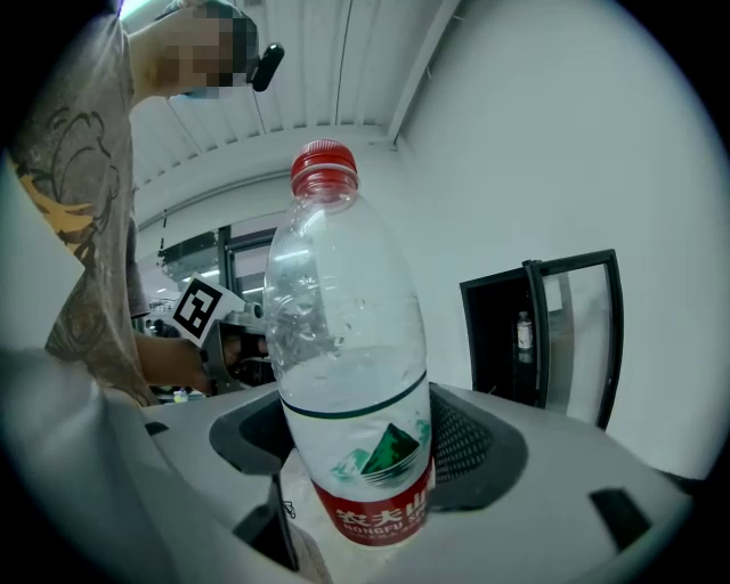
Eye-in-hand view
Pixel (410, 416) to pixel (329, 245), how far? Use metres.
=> They're about 0.088m apart.
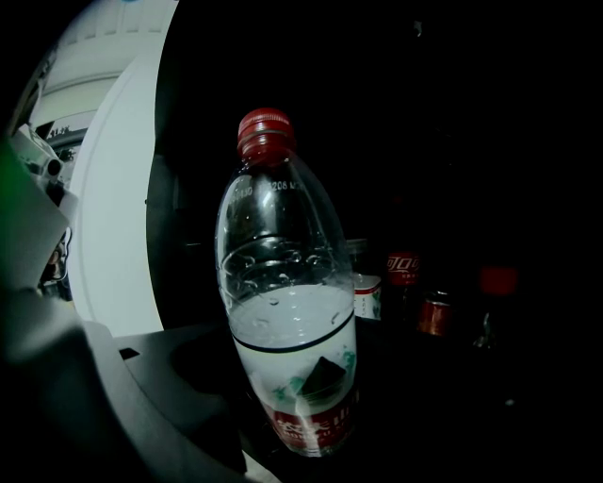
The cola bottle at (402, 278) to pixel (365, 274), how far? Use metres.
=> They're about 0.054m apart.
